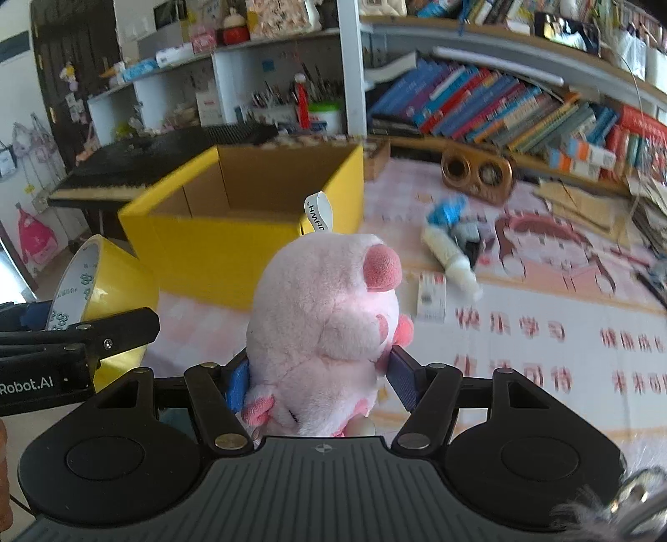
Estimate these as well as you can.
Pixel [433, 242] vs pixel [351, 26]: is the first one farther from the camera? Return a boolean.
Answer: false
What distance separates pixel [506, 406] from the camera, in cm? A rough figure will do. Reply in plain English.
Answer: Pixel [506, 406] has a depth from the camera of 6 cm.
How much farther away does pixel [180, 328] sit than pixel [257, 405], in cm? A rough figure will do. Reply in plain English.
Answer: Compared with pixel [257, 405], pixel [180, 328] is farther from the lens by 22 cm.
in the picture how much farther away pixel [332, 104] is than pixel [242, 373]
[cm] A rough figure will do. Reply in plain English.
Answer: Seen from the camera, pixel [332, 104] lies further off than pixel [242, 373] by about 61 cm.
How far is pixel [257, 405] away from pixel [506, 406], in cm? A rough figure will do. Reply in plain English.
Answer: Pixel [257, 405] and pixel [506, 406] are 8 cm apart.
